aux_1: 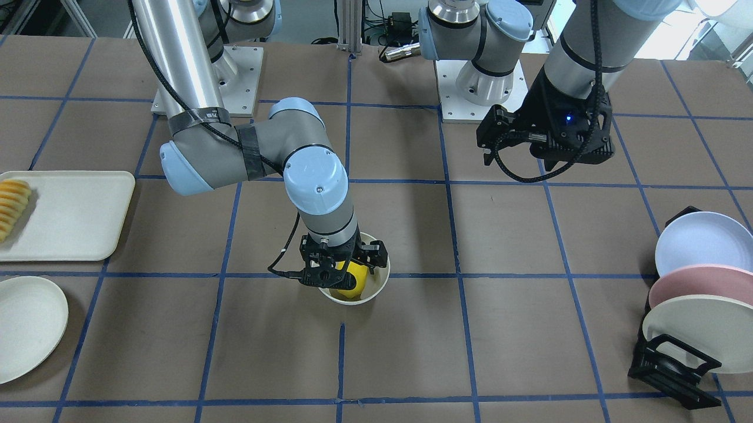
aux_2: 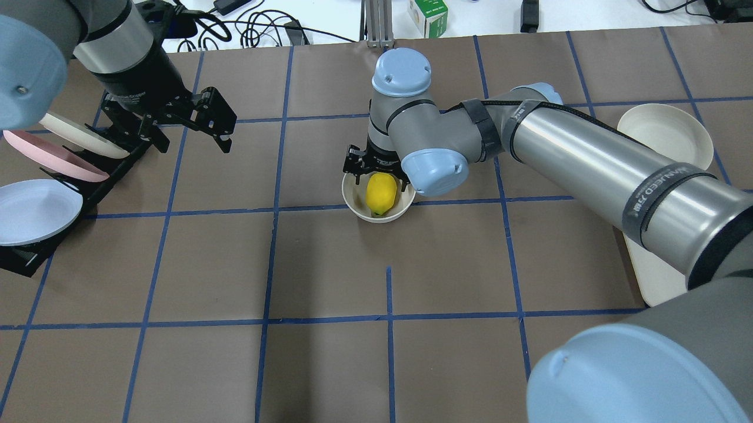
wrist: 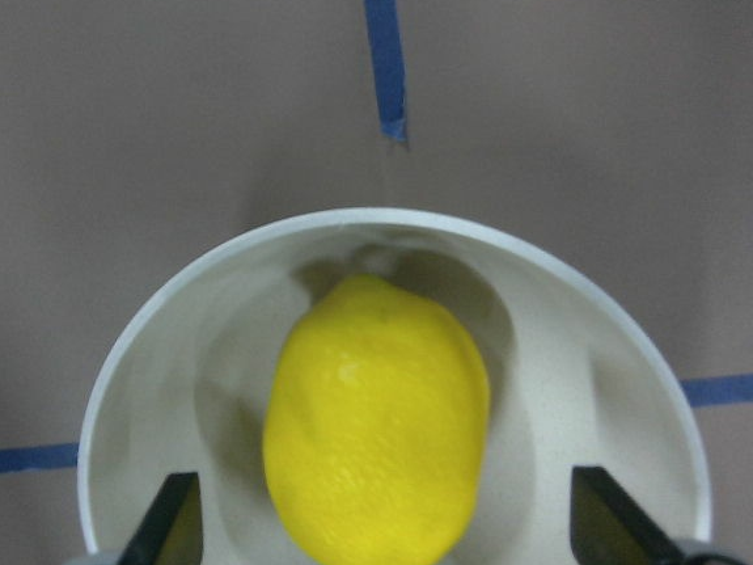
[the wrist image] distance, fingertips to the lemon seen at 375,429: 0.7 inches
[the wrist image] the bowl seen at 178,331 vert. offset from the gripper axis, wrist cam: 1.5 inches up
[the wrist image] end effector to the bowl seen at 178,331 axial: 0.3 inches
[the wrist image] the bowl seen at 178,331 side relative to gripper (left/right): Left
